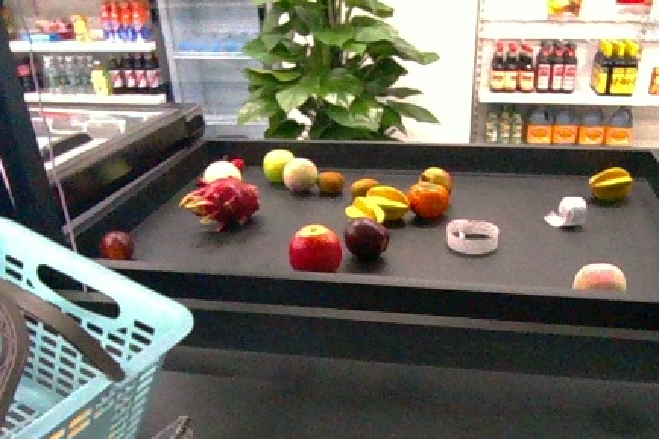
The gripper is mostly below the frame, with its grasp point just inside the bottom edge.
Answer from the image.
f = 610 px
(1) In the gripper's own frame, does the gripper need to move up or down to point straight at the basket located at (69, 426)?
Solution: down
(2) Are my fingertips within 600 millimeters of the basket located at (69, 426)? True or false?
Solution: true
